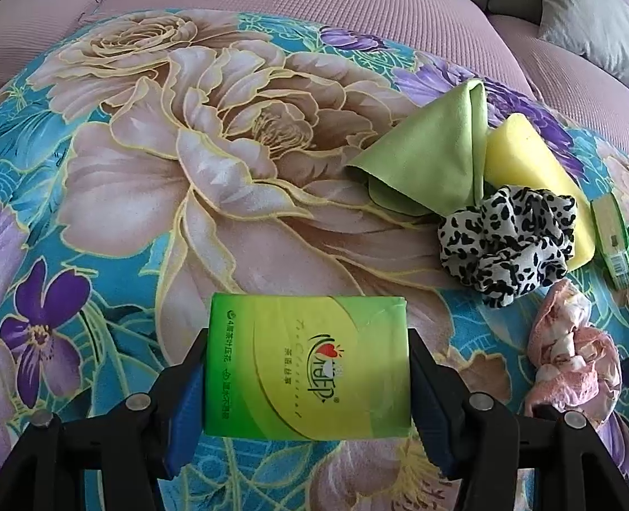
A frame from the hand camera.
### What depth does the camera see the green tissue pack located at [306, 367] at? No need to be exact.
4 in

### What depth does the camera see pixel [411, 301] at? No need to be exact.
6 in

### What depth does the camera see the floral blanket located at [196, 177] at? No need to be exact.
7 in

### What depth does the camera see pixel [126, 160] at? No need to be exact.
7 in

